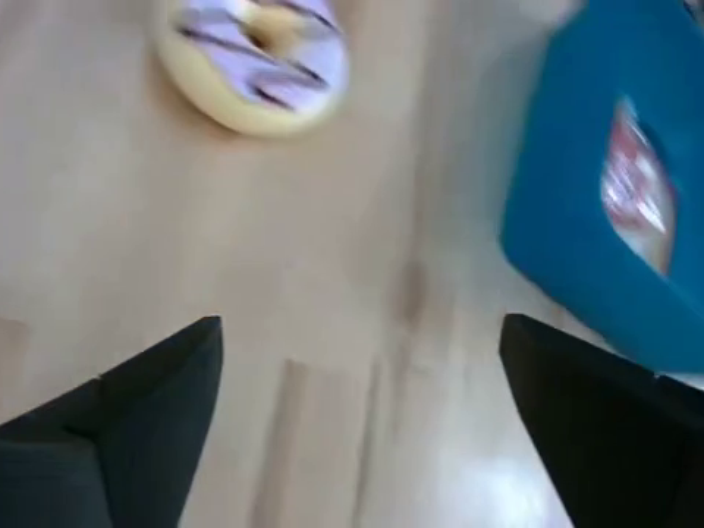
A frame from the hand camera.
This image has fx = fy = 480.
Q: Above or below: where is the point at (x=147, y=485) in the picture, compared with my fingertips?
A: The point at (x=147, y=485) appears below the fingertips in the picture.
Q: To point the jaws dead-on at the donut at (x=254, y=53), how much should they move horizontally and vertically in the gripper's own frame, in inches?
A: To line the gripper up with the donut at (x=254, y=53) in its own frame, it should move 1.6 inches to the left and 2.6 inches up.
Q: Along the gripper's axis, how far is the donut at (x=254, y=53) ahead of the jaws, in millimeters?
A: The approach-axis offset between the TCP and the donut at (x=254, y=53) is 108 millimeters.
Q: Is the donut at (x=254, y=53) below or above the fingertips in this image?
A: In the image, the donut at (x=254, y=53) is above the fingertips.
